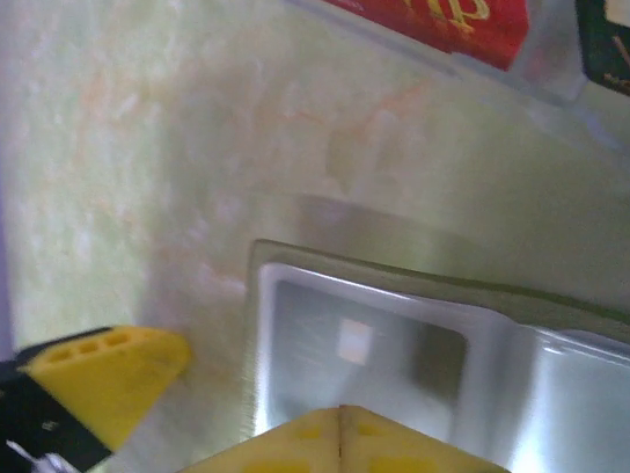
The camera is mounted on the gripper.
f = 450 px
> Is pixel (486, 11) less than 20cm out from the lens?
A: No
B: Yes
B: Yes
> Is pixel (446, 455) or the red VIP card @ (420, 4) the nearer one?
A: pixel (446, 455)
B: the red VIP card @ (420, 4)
A: pixel (446, 455)
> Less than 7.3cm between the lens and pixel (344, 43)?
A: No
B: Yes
A: No
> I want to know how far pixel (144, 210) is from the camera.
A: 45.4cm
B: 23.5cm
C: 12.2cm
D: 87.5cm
B: 23.5cm
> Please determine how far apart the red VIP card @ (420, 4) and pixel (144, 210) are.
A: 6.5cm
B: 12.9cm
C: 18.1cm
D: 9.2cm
C: 18.1cm
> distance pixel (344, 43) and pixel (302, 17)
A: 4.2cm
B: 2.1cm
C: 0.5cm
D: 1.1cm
B: 2.1cm
